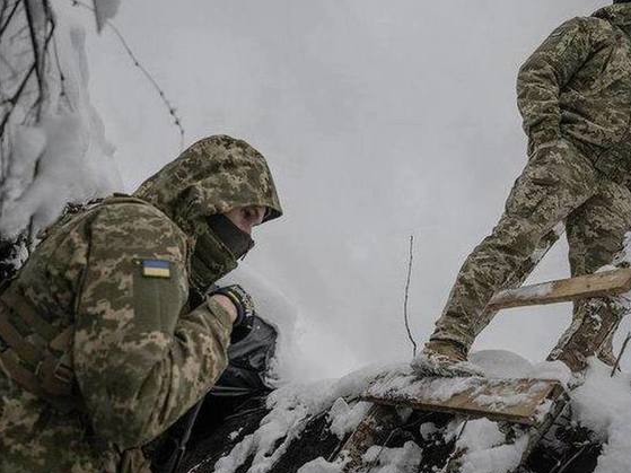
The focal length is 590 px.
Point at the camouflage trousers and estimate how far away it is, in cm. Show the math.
Location: (528, 221)
Edges: (431, 334), (601, 174)
Apparent span = sqrt((601 - 431)**2 + (334 - 174)**2) = 233 px
Actual span ~ 75.5 cm
Depth = focal length * actual span / apparent span = 590 * 75.5 / 233 = 191.2 cm
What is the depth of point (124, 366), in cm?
102.2
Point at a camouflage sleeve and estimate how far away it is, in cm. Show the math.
Location: (141, 329)
Edges: (132, 204), (148, 439)
Apparent span = sqrt((148 - 132)**2 + (439 - 204)**2) = 236 px
Actual span ~ 42.7 cm
Depth = focal length * actual span / apparent span = 590 * 42.7 / 236 = 106.8 cm
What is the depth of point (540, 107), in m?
1.996
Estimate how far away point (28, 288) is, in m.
1.145
